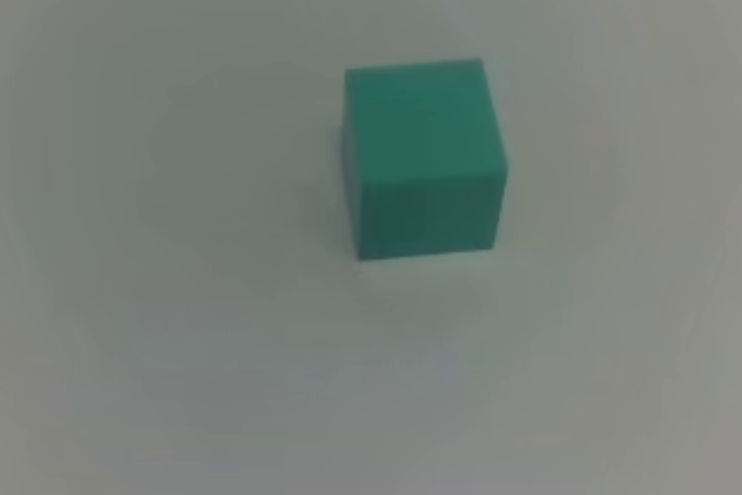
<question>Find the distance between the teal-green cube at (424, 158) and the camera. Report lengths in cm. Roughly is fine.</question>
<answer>around 39cm</answer>
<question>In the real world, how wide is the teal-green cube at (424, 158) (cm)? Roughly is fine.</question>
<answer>around 4cm</answer>
